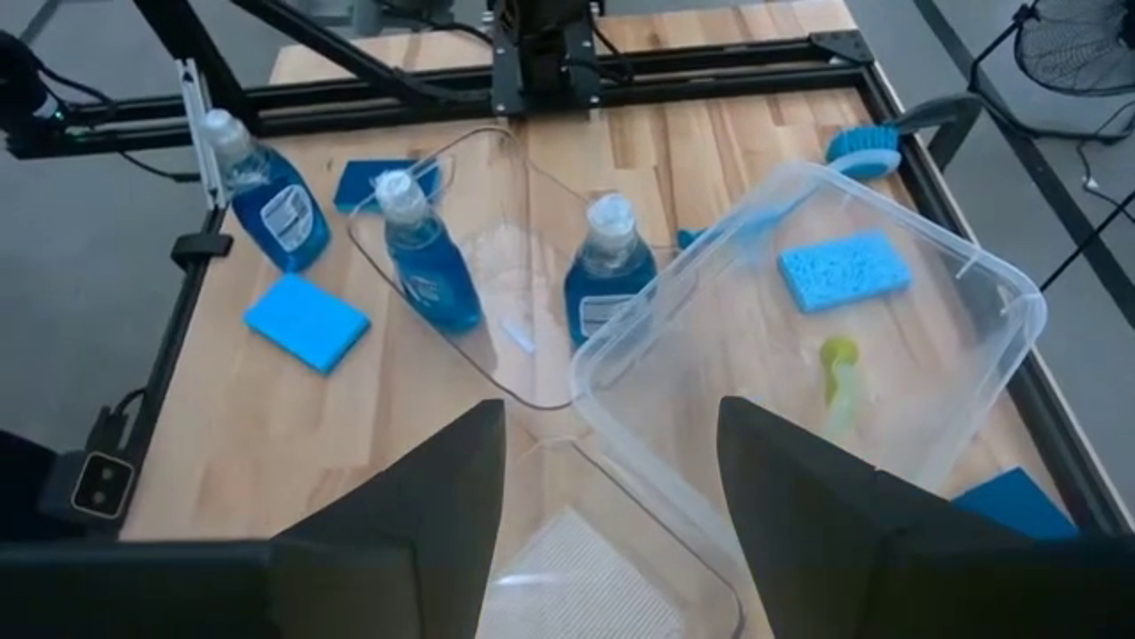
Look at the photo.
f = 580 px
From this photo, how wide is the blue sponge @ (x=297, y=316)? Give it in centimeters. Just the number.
6.4
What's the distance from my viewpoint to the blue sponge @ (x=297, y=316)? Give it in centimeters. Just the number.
53.2
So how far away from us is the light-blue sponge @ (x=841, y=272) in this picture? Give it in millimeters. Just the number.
522
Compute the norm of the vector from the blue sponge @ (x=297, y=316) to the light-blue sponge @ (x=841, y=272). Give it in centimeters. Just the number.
50.1
